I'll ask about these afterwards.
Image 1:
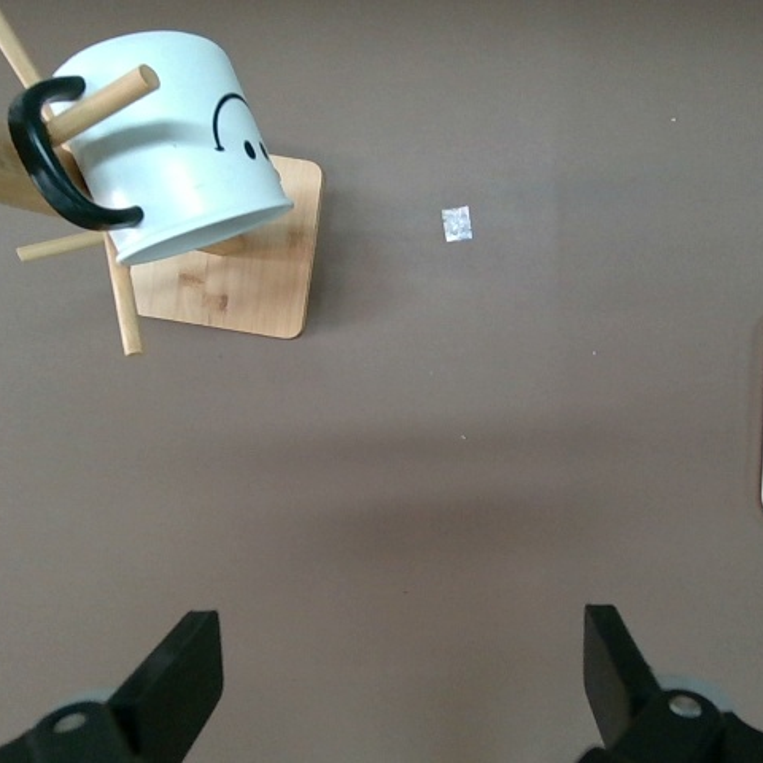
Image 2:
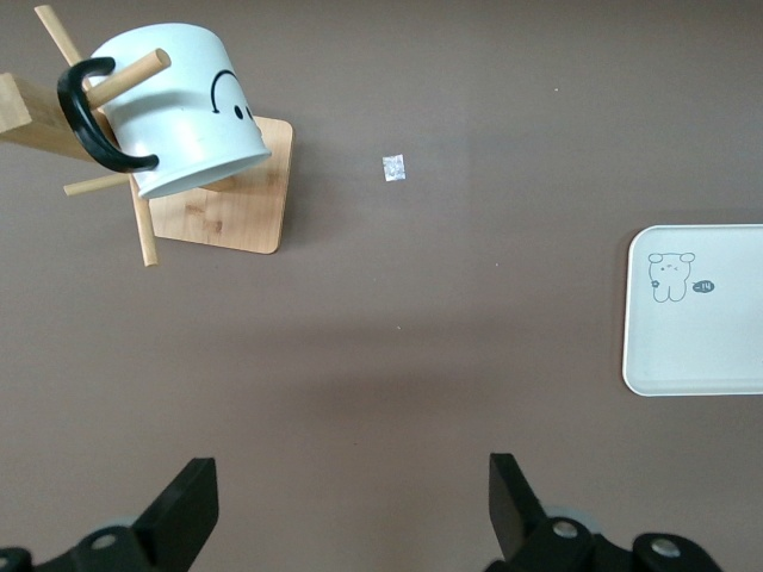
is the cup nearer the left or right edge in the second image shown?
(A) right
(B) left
(B)

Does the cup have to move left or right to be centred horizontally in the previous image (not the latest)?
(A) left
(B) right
(B)

